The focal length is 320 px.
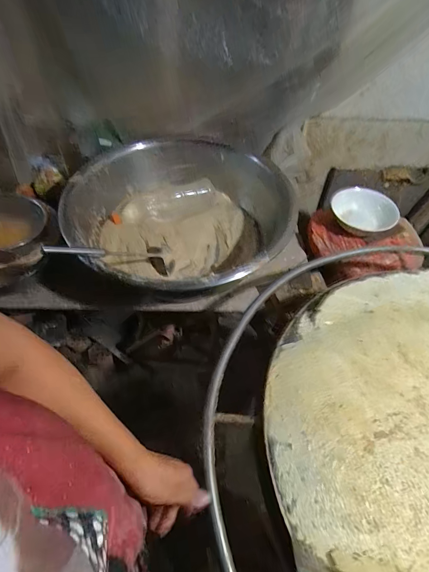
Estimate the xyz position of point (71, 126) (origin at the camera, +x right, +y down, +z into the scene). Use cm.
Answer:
(-44.8, -49.9, 101.1)

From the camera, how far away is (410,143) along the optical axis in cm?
107.3

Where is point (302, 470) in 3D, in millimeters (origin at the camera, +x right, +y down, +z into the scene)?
(125, 261, 457)

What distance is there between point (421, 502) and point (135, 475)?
0.383 m

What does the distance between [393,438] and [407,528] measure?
109mm

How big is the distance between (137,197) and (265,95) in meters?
0.505

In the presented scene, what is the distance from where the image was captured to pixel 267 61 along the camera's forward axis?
2.767 ft

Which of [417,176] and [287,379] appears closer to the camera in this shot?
[287,379]

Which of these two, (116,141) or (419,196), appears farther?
(419,196)

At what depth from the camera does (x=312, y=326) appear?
59.4cm

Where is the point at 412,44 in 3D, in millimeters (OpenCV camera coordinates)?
(530, -647, 865)

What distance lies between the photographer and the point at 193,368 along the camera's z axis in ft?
4.602

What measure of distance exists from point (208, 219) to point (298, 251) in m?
0.300

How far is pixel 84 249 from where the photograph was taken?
69.2cm

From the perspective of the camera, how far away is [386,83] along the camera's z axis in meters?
0.934

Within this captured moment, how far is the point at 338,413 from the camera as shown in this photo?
501 mm

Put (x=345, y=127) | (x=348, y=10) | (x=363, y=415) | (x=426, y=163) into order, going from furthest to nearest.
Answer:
1. (x=426, y=163)
2. (x=345, y=127)
3. (x=348, y=10)
4. (x=363, y=415)

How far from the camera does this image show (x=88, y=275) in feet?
3.176

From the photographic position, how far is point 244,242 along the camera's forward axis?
3.311 feet

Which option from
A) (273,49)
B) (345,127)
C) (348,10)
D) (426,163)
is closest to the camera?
(348,10)

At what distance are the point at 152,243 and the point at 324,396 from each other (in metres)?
0.644

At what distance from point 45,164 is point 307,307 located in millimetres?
1083

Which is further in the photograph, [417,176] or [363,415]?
[417,176]
